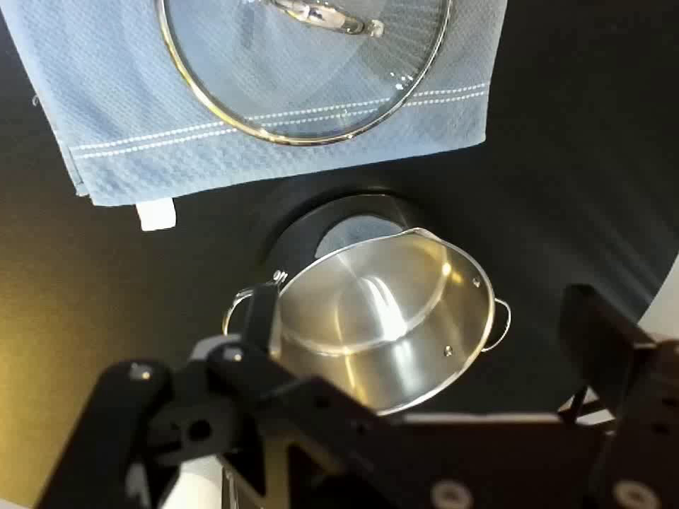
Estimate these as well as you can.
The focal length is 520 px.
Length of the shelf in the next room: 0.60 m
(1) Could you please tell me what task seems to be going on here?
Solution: The gripper seems to be moving or tilting a piece of metal cookware on a dark surface.
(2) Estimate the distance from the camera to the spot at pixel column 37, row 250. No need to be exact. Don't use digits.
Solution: Fifty-two centimetres.
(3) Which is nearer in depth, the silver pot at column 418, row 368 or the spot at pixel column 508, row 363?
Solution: The silver pot at column 418, row 368.
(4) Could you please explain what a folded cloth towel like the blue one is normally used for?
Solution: It is normally used for drying or wiping things.
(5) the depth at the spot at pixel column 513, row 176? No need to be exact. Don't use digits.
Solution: Fifty-nine centimetres.
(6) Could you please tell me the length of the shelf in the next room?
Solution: 0.60 m
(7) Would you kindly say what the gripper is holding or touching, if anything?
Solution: The gripper appears to be holding the metal pot near its left handle.
